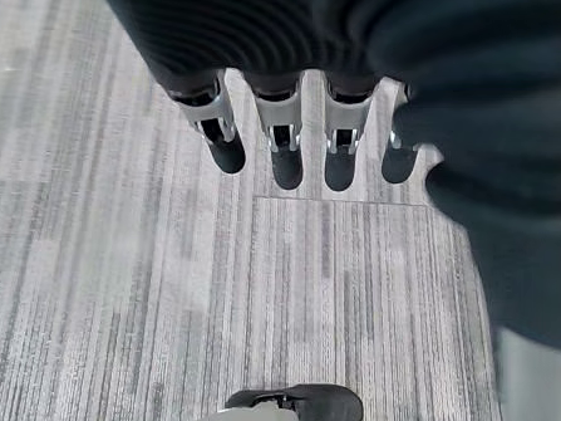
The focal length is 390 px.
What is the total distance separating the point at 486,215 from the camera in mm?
60

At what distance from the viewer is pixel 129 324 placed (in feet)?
1.717

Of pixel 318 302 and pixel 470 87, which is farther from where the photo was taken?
pixel 318 302

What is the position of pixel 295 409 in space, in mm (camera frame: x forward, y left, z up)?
(456, -18, -237)

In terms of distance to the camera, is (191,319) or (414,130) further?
(191,319)

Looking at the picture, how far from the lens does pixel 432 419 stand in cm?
48.8

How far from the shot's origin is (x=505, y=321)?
6.4 centimetres

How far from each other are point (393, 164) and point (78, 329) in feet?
1.653

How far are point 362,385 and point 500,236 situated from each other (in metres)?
0.502

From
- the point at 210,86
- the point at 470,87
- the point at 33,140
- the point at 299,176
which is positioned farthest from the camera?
the point at 33,140

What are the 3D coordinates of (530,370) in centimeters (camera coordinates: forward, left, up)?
(6.2, -4.3, -2.7)

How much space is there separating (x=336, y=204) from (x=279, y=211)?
3.42 inches

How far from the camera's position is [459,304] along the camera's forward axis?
21.12 inches

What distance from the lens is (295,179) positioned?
0.197 meters

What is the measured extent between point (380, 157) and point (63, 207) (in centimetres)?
45.9

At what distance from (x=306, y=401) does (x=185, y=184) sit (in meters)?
0.340

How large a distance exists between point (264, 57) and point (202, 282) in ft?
1.580

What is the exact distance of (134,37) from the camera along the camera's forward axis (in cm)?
9.3

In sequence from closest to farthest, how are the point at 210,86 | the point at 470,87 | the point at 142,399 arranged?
the point at 470,87, the point at 210,86, the point at 142,399

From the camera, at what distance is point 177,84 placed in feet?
0.369

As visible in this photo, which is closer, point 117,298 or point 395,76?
point 395,76

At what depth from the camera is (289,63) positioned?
0.090 meters

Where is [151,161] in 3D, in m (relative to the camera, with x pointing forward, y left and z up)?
(0.596, 0.184, 0.069)
